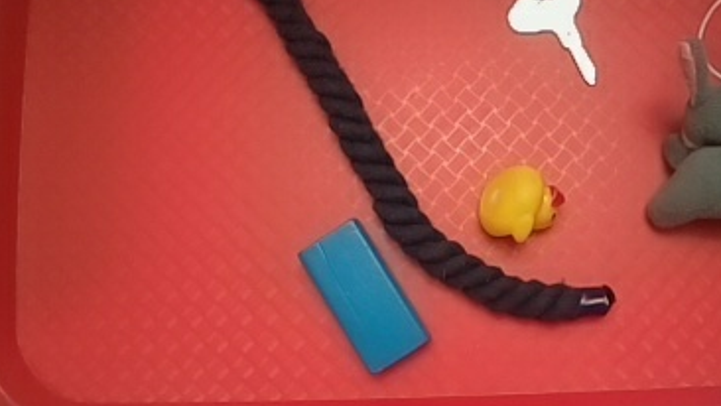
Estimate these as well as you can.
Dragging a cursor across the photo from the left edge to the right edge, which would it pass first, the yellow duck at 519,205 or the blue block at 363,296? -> the blue block
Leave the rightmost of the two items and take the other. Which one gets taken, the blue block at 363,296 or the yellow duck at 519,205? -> the blue block
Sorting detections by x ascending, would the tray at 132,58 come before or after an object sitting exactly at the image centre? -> before
